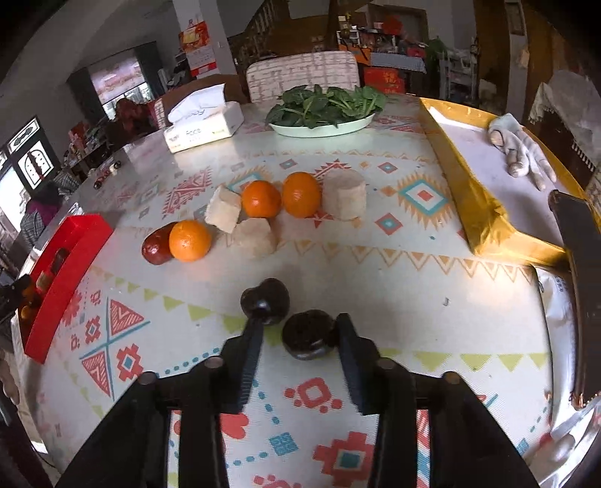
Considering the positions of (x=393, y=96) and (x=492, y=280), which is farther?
(x=393, y=96)

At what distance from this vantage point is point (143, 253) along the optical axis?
17.2cm

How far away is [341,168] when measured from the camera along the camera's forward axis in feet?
0.750

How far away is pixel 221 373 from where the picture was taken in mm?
73

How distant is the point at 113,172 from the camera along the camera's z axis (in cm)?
48.6

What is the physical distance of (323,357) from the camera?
118mm

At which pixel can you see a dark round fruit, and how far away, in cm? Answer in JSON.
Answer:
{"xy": [309, 334], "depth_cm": 10.8}

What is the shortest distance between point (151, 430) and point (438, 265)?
177 millimetres

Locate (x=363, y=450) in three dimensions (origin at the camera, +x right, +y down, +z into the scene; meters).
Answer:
(0.033, 0.095, 0.082)

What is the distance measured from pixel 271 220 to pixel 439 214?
0.478 feet

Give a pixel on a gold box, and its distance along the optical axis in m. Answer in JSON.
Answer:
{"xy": [477, 210], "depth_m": 0.125}

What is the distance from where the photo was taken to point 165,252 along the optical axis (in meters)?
0.175

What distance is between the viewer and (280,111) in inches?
11.40

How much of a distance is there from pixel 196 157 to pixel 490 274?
418 millimetres

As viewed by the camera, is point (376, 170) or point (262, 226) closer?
point (262, 226)

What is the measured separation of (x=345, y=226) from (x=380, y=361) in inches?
4.65

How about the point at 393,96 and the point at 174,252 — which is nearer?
the point at 174,252

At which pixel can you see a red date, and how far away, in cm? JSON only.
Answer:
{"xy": [156, 248], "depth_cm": 17.0}

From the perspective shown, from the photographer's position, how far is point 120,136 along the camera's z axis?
2.306m

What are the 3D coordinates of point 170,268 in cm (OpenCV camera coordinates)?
(-11.2, 0.8, 18.2)
